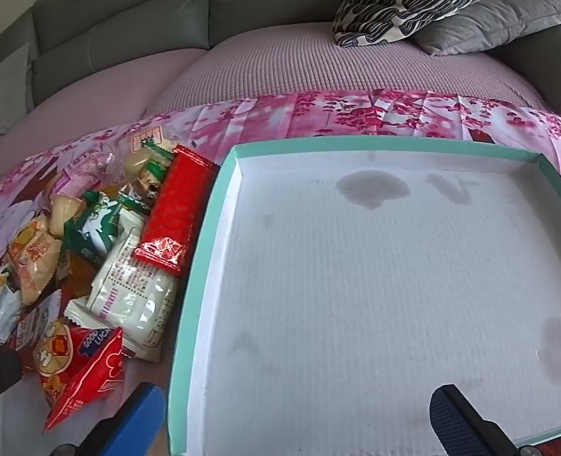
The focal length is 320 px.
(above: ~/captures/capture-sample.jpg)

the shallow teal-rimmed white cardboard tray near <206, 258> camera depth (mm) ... 192
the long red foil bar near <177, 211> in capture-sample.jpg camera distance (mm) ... 211
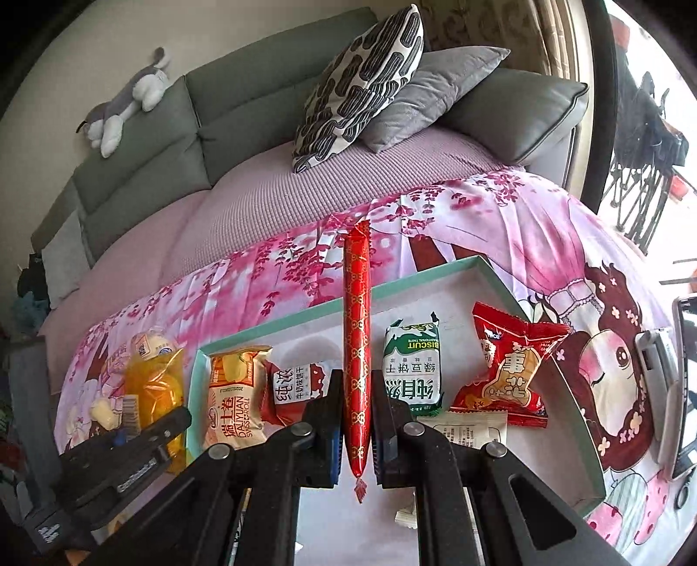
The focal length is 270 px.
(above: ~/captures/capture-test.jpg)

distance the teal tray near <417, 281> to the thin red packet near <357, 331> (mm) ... 159
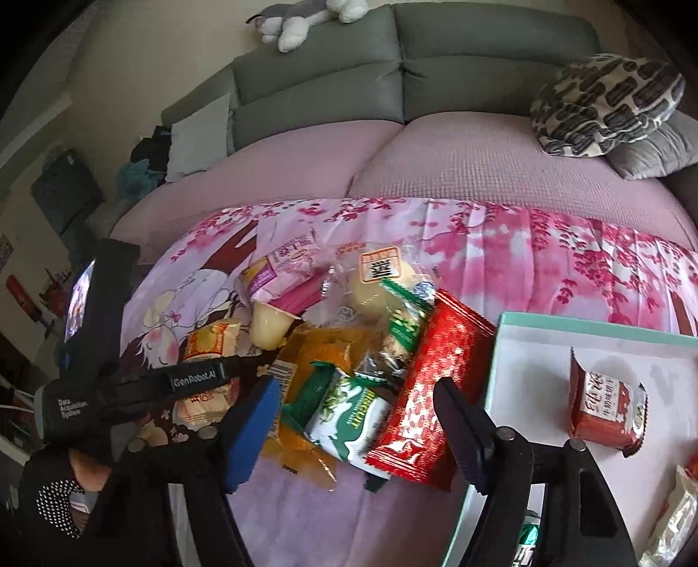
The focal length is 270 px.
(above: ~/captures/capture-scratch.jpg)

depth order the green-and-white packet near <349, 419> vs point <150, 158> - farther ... point <150, 158>
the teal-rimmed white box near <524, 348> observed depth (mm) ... 167
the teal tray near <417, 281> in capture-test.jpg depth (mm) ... 230
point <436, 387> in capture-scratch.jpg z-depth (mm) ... 104
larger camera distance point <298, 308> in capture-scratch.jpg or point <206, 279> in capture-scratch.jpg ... point <206, 279> in capture-scratch.jpg
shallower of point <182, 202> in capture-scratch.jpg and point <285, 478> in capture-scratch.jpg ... point <285, 478> in capture-scratch.jpg
